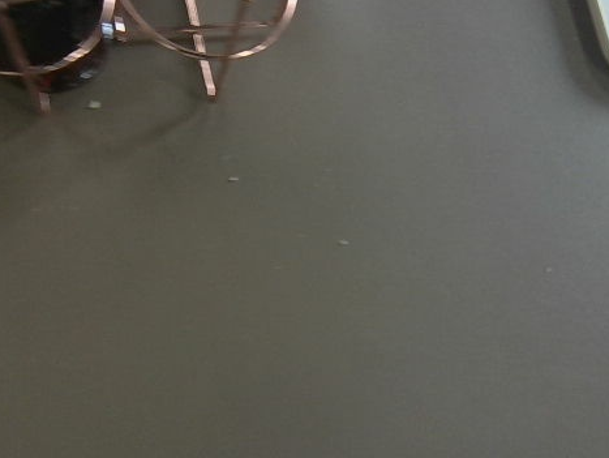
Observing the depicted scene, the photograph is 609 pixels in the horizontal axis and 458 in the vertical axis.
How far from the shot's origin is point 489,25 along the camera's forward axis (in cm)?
39.3

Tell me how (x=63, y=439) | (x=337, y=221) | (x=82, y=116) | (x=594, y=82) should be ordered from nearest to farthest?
(x=63, y=439)
(x=82, y=116)
(x=337, y=221)
(x=594, y=82)

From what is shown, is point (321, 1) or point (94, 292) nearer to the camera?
point (94, 292)

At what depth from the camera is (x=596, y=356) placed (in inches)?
14.74

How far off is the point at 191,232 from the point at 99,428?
0.11m

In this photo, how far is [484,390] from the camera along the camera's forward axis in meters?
0.35

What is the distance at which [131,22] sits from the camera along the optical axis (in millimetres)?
325

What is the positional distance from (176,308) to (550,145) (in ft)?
0.83

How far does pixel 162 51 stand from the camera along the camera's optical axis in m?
0.33

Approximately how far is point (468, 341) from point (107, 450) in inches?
7.97

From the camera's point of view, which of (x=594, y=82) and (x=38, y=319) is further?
(x=594, y=82)

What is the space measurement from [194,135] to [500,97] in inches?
7.61

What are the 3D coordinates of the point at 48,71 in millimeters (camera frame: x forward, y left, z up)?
(270, 118, 73)

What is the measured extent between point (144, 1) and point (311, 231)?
159 millimetres

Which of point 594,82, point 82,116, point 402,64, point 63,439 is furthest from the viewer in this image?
point 594,82

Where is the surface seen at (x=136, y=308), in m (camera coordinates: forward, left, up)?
(0.303, 0.085, -0.040)

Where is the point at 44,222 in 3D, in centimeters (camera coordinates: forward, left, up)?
(29.7, 13.0, 0.3)

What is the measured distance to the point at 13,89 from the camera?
0.30 meters

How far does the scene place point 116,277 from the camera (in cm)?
30.3

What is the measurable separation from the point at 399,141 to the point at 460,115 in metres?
0.04

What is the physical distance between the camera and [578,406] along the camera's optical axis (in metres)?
0.36

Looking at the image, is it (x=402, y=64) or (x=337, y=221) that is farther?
(x=402, y=64)

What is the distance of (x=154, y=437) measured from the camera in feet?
0.97
